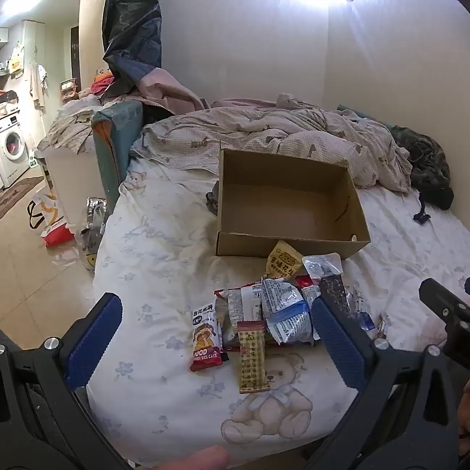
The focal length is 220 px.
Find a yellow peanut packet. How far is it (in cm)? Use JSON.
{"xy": [282, 260], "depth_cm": 33.4}
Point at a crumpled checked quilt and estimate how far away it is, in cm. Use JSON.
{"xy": [279, 134], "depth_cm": 72.8}
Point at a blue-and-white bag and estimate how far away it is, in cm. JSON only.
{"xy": [287, 315], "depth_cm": 25.6}
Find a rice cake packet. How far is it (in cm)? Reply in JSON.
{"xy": [205, 337], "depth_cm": 25.8}
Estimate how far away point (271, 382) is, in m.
0.229
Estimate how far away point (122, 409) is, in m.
0.188
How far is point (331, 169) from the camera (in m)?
0.429
